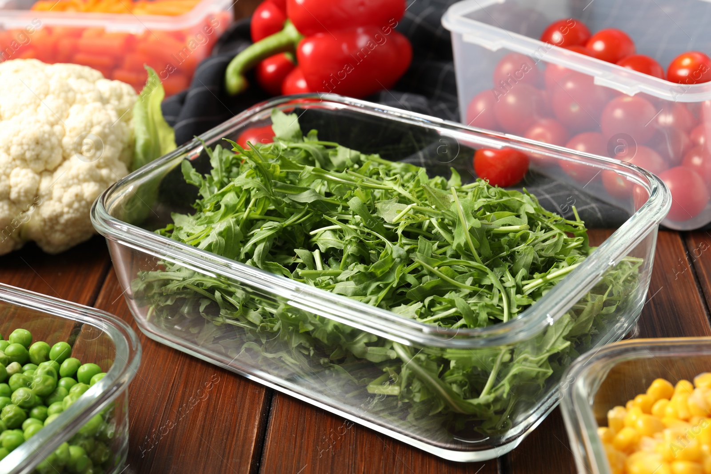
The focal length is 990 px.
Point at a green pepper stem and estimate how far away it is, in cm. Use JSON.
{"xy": [259, 55], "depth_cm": 55.1}
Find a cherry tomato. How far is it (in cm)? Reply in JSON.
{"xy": [638, 160], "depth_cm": 45.0}
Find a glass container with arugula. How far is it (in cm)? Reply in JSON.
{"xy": [382, 266], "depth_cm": 35.4}
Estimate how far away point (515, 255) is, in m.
0.365
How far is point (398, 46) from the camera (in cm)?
53.2
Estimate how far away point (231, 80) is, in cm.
54.7
